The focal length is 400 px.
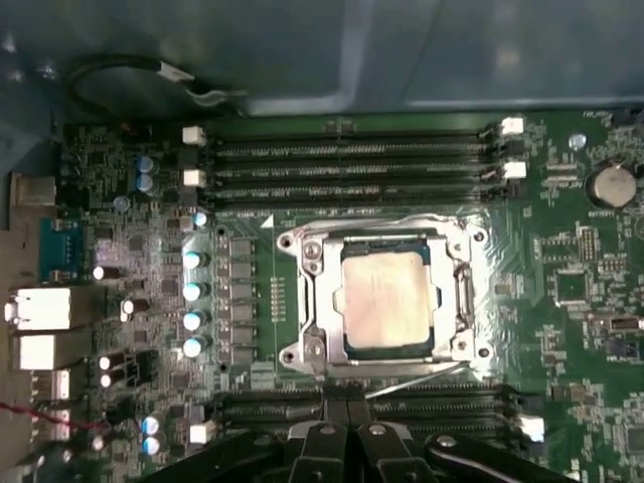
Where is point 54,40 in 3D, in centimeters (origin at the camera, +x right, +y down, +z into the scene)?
(-8.8, -6.8, 13.2)

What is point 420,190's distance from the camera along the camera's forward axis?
19.5 cm

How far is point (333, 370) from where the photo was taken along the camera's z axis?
0.19m

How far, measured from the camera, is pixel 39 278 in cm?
18.3

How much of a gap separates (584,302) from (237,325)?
16.9 cm

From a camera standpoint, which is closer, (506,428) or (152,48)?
(152,48)

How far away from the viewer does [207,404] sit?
0.18m

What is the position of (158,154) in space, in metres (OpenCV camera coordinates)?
(-0.081, -0.046, 0.199)

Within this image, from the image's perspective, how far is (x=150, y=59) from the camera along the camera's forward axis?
0.488 feet

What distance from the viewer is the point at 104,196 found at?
7.78 inches

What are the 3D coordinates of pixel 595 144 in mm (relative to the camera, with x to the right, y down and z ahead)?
(138, -51, 198)

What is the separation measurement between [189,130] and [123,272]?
0.08m

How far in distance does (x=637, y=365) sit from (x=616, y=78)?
13.5cm

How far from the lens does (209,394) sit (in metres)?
0.19

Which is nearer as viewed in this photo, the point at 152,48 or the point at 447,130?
the point at 152,48

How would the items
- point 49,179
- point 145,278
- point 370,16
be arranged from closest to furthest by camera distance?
point 370,16, point 49,179, point 145,278

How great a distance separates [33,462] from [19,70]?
0.520 ft

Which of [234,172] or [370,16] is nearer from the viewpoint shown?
[370,16]

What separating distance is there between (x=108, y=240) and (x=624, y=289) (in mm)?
255

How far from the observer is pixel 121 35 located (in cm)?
13.3

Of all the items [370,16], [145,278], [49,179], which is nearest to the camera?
[370,16]

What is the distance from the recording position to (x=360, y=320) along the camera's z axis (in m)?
0.18

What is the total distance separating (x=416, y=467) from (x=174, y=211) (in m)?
0.16
